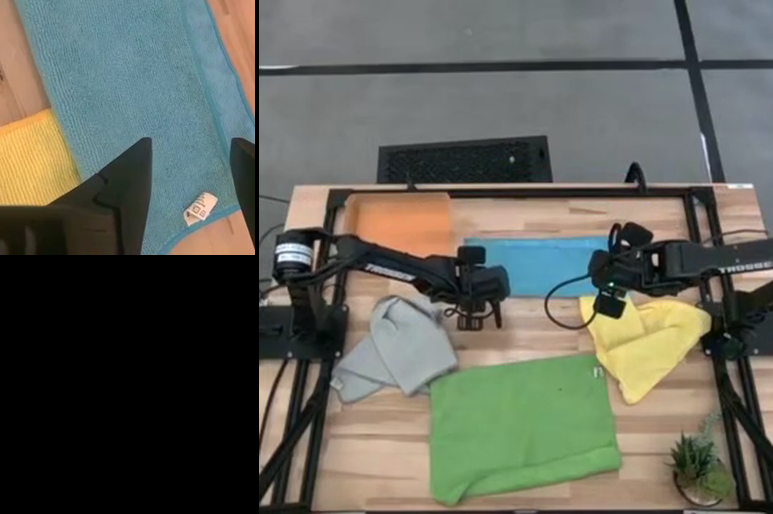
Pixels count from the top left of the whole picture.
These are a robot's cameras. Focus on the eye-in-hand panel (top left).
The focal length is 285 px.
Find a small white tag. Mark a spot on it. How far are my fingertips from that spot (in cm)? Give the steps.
Where the fingertips would meet: pixel (193, 146), depth ≈ 10.9 cm
Small white tag: pixel (200, 206), depth ≈ 22.5 cm
Ahead = object depth − fingertip depth = 22.5 − 10.9 = 11.6 cm
Right of the fingertips ≈ 1.7 cm
Down from the fingertips ≈ 6.8 cm
Distance = √(ahead² + right² + down²) = √(11.6² + 1.7² + 6.8²) = 13.6 cm
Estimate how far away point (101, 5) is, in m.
0.22
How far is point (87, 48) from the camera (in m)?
0.21
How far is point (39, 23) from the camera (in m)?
0.20
